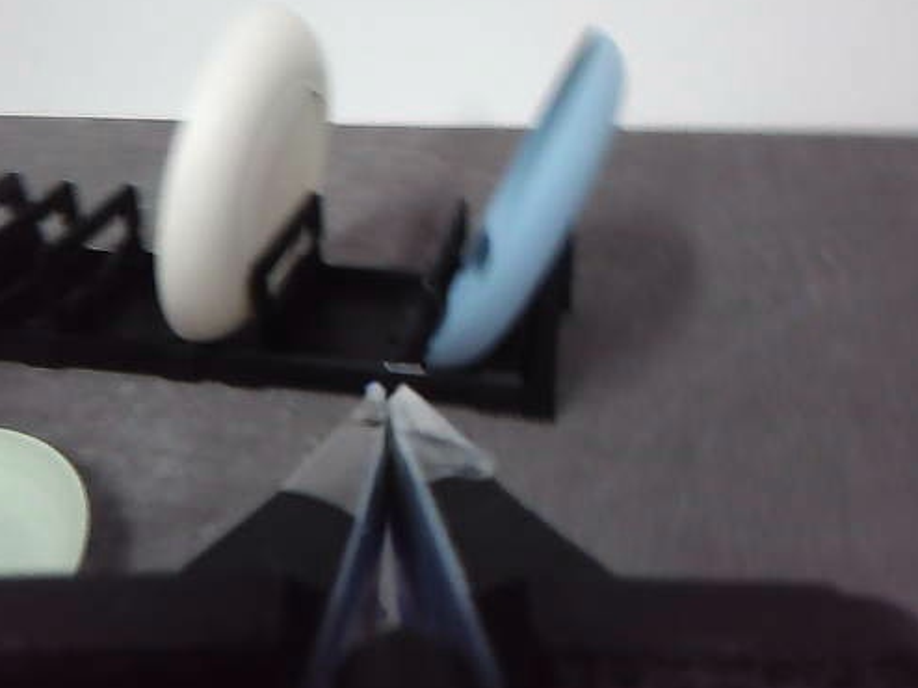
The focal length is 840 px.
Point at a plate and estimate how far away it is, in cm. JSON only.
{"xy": [246, 162], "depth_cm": 40.3}
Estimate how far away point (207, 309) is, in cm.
43.9
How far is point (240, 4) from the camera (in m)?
0.79
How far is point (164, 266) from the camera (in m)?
0.41
